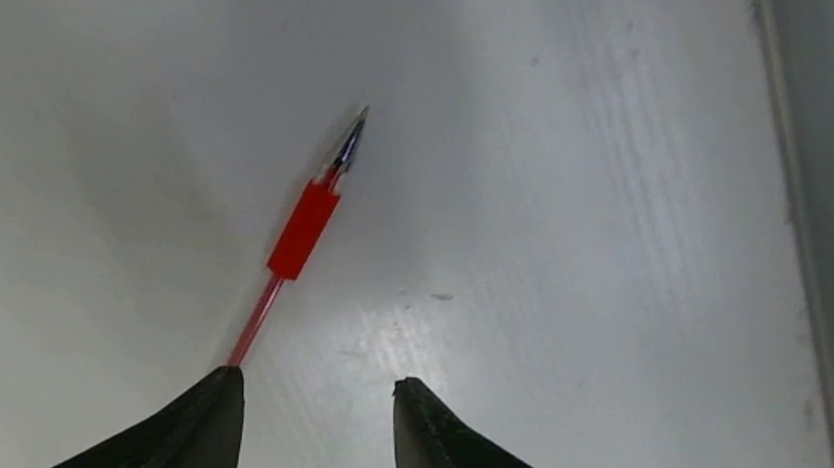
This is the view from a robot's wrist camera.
Operator: If I wanted my jaws lined up with the red thin pen, how far would I slide sideways in millimeters? Roughly is fine. Digits only. Use signs: + is right.
Robot: -5
Operator: How far in the gripper's pointing direction does the red thin pen lie beyond the fingertips in millimeters? Roughly is fine. Digits only.
Robot: 58
